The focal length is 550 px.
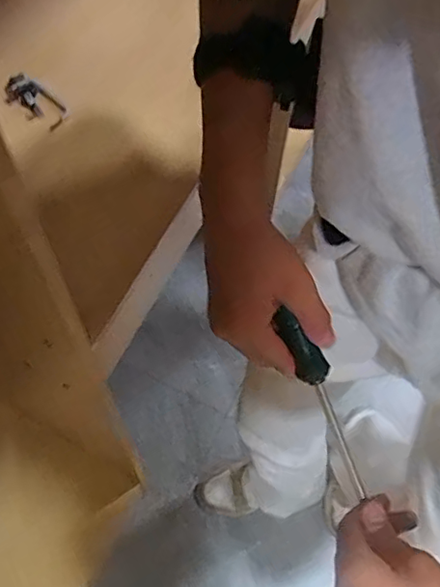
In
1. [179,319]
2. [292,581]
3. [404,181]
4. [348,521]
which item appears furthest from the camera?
[179,319]

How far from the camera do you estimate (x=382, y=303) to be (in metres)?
0.530

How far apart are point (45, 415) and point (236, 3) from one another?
3.245 ft

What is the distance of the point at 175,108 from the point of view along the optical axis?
72.4 centimetres

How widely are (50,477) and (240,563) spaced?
0.416 meters

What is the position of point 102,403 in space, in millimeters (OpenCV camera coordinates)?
(-263, 242, 1194)

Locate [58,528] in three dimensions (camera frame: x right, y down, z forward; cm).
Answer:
(-32.4, 46.6, 106.8)

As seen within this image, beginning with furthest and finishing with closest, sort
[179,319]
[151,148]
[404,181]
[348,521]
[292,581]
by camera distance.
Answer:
1. [179,319]
2. [292,581]
3. [151,148]
4. [348,521]
5. [404,181]

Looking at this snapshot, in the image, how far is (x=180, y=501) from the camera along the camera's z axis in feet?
3.818

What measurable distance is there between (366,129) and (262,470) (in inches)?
27.83

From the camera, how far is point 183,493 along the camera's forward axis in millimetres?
1177

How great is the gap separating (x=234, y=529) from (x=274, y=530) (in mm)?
79

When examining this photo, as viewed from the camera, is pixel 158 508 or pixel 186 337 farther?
pixel 186 337

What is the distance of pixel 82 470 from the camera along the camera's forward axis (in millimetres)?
1134

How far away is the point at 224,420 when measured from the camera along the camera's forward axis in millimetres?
1264

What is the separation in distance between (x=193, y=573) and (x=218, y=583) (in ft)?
0.168

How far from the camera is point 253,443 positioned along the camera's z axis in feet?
2.798

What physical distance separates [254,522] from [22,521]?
461 millimetres

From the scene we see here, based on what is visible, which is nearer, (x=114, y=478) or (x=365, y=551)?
(x=365, y=551)

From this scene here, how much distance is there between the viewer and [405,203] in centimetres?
34.9

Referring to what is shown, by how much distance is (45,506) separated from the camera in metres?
1.081

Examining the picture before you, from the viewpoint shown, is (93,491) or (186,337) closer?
(93,491)

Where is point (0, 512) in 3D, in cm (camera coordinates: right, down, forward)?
(-43.6, 43.2, 104.7)
